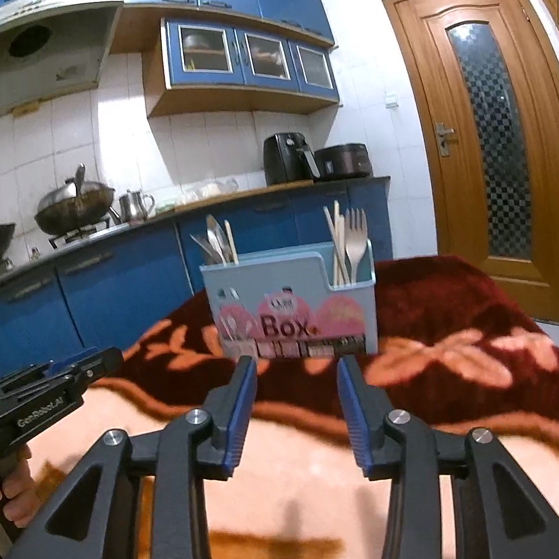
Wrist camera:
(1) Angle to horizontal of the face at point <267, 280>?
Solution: Approx. 85°
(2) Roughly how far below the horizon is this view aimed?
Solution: Approx. 17°
